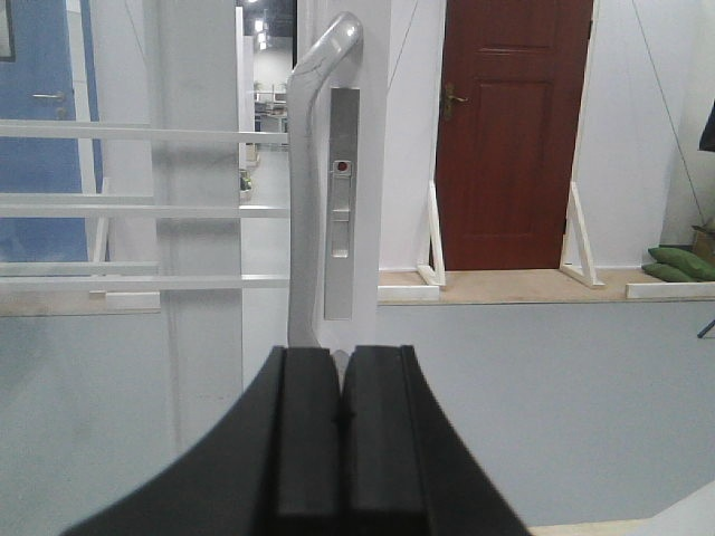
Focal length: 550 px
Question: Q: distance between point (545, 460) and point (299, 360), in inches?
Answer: 69.6

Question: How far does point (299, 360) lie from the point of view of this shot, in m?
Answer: 0.108

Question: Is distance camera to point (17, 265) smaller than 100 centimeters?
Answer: Yes.

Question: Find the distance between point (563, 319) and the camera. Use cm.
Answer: 265.0

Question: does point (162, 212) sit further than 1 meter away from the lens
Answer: No.

